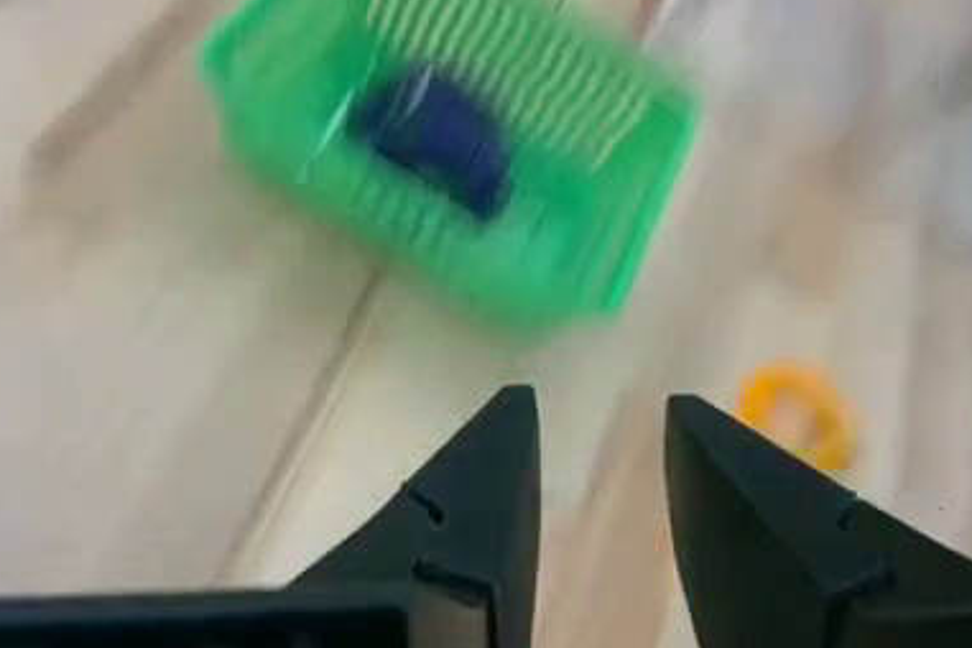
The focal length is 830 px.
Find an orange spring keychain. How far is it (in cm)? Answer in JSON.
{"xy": [781, 381], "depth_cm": 36.8}
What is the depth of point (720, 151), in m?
0.409
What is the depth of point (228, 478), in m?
0.264
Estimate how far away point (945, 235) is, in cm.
45.4
